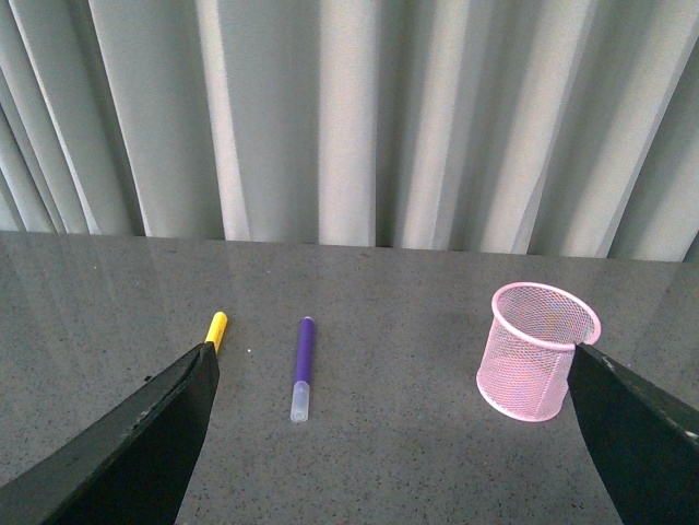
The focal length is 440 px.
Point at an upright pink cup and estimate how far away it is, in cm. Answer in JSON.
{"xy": [537, 352], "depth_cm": 34.7}
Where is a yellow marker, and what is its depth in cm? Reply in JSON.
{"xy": [216, 329], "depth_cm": 47.1}
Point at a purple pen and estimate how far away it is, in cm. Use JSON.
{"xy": [303, 369], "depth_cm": 42.9}
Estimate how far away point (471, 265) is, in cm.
63.9
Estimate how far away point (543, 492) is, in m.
0.34
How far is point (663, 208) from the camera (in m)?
0.65
